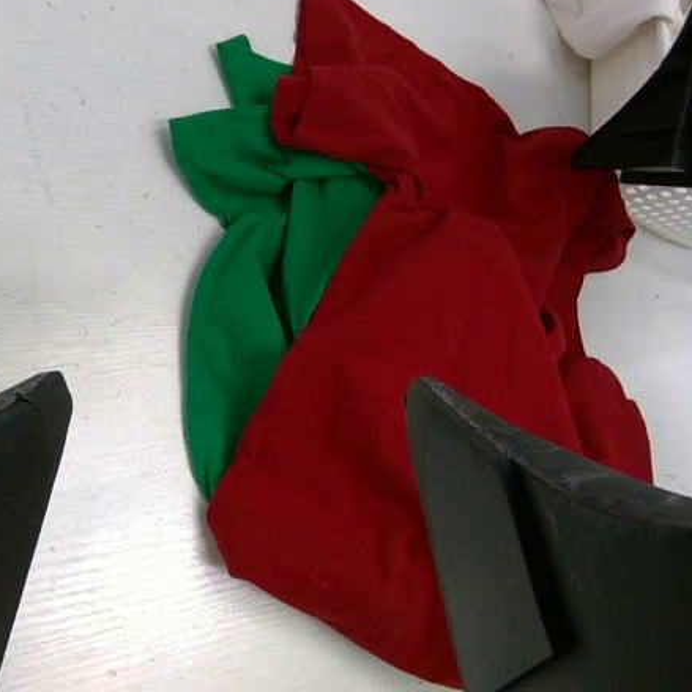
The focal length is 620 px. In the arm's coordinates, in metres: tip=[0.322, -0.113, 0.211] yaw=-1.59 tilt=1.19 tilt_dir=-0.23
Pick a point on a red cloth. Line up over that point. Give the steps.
Red cloth: pixel (454, 289)
Where the gripper would land: (70, 436)
Offset right in the image: about 0.190 m
Offset up in the image: about 0.084 m
Image right, in the arm's axes = (cos(yaw), sin(yaw)) = (cos(-1.59), sin(-1.59)) = (-0.019, -1.000)
Image up, in the arm's axes = (-sin(yaw), cos(yaw)) = (1.000, -0.019)
Move = offset right * image right + offset up * image up = 0.190 * (-0.019, -1.000) + 0.084 * (1.000, -0.019) = (0.080, -0.192) m
Goal = tip + move = (0.322, -0.113) + (0.080, -0.192) = (0.402, -0.305) m
Length of the move = sqrt(0.080^2 + (-0.192)^2) = 0.208 m
Lined up already (within 0.02 m)? 0.208 >= 0.02, so no
